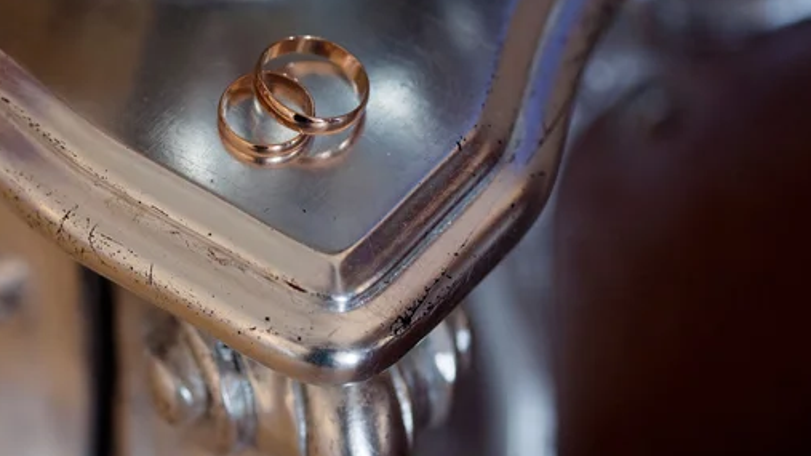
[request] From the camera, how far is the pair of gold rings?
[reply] Depth: 27.4 centimetres.
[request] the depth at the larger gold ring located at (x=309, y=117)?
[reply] About 26.7 centimetres.
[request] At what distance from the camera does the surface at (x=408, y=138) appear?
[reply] 27.5 centimetres from the camera.
